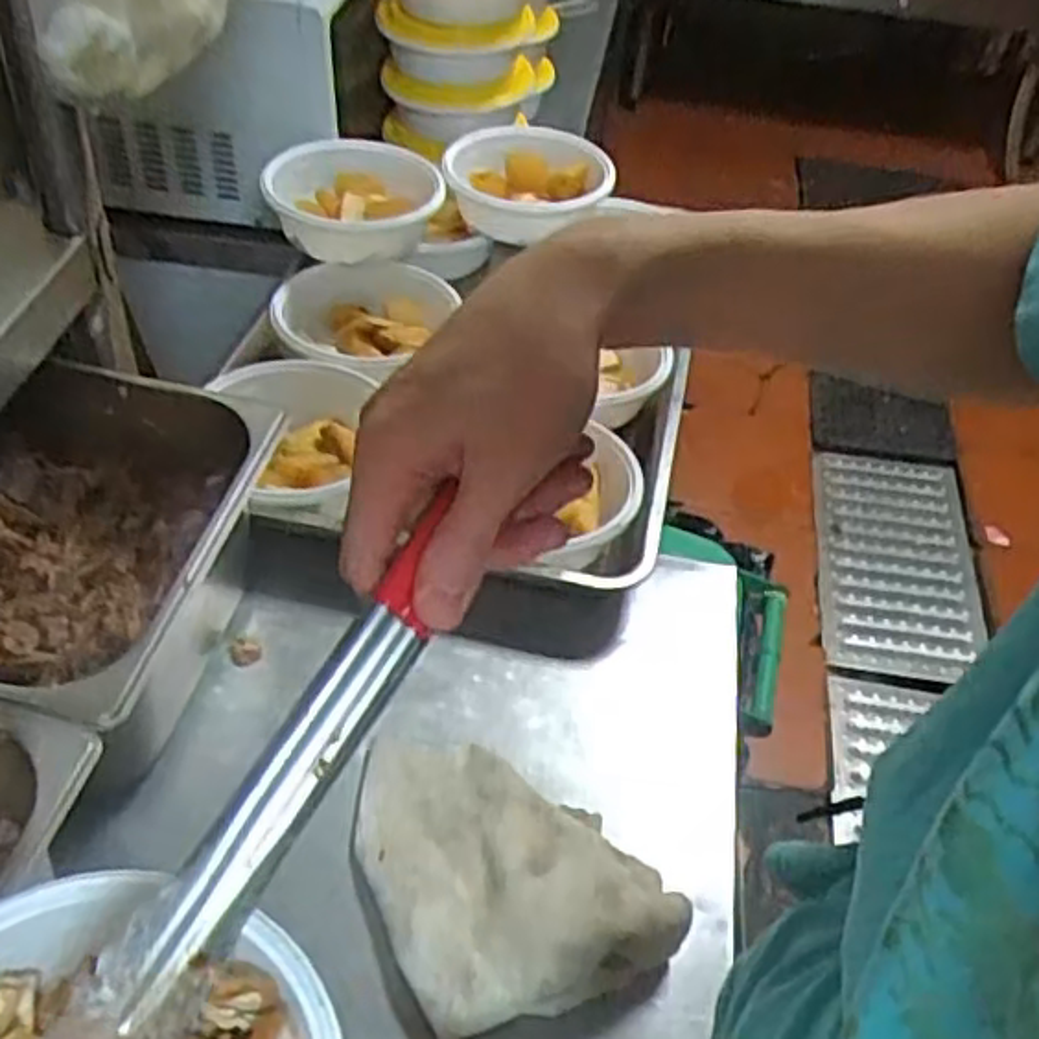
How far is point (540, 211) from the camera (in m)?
1.064
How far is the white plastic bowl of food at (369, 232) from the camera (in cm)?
104.7
